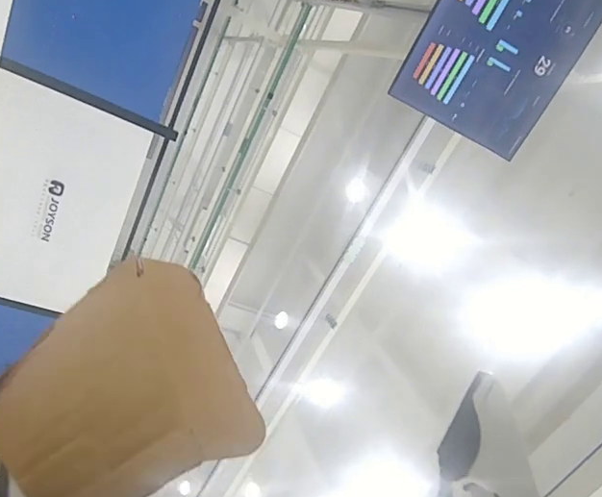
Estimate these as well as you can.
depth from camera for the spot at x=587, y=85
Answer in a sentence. The spot at x=587, y=85 has a depth from the camera of 14.2 ft.
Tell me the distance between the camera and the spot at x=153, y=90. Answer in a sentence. The camera sees the spot at x=153, y=90 at a depth of 9.4 ft.
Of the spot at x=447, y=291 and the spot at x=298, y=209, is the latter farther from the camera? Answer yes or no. yes
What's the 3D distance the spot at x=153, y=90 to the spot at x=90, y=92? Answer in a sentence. A string stretched from the spot at x=153, y=90 to the spot at x=90, y=92 would measure 1.2 ft.
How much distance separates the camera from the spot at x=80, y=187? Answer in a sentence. From the lens, the spot at x=80, y=187 is about 9.4 ft away.
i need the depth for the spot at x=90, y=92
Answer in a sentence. In this image, the depth of the spot at x=90, y=92 is roughly 9.1 ft.
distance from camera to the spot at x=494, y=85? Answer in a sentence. The camera sees the spot at x=494, y=85 at a depth of 11.5 ft.
